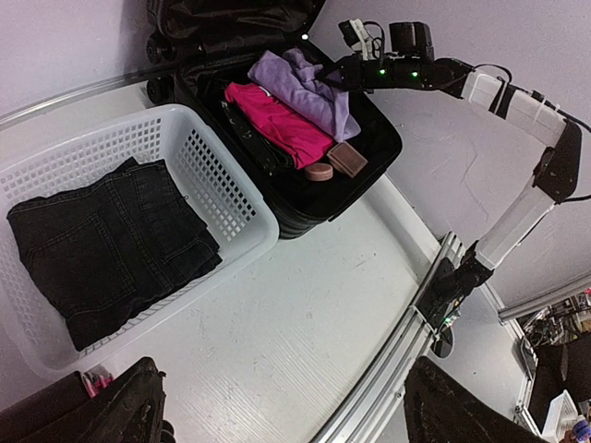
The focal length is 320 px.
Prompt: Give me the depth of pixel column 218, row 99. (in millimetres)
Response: 527 mm.

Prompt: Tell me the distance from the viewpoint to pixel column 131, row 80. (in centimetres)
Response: 56.4 cm.

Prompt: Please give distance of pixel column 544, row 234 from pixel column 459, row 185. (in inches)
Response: 10.2 in.

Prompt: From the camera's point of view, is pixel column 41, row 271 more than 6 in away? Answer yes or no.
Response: Yes.

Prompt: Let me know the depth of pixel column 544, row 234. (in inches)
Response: 23.4 in.

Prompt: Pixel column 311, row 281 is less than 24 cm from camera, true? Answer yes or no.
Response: No.

